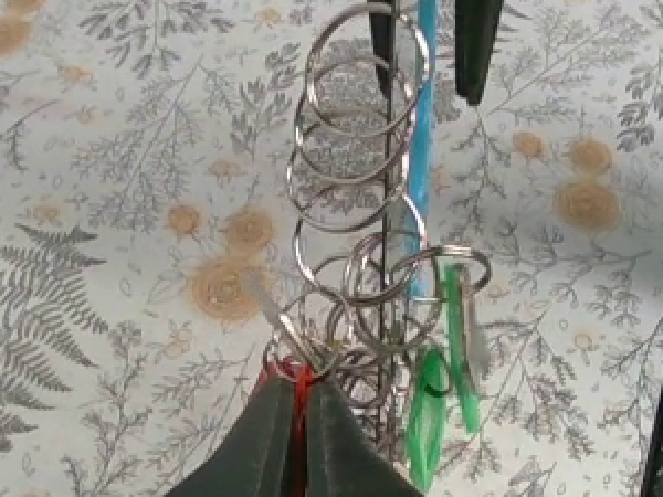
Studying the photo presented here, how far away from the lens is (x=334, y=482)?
0.096m

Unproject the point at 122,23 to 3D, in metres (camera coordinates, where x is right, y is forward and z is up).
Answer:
(-0.146, 0.607, 0.158)

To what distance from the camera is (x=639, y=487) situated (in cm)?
41.9

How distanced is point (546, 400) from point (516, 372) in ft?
0.072

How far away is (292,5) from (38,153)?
0.214 meters

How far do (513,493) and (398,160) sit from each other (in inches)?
12.22

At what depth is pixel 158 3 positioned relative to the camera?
621 mm

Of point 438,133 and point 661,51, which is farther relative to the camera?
point 661,51

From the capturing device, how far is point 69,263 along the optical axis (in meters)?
0.483

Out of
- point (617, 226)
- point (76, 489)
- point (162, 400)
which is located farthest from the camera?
point (617, 226)

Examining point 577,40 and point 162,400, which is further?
point 577,40

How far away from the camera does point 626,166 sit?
0.545 m

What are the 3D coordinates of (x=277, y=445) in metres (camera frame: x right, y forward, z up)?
(-0.007, 0.111, -0.026)

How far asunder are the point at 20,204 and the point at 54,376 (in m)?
0.121

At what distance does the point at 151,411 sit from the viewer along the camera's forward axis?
430 mm

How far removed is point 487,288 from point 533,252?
0.129 ft

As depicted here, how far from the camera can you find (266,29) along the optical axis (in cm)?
60.8

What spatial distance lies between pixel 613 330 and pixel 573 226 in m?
0.073

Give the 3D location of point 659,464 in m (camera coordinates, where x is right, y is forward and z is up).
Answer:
(0.164, 0.425, -0.108)

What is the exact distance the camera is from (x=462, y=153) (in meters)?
0.546

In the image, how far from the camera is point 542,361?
0.459 meters

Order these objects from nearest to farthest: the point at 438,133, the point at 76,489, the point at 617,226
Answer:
the point at 76,489, the point at 617,226, the point at 438,133

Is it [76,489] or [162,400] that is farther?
[162,400]
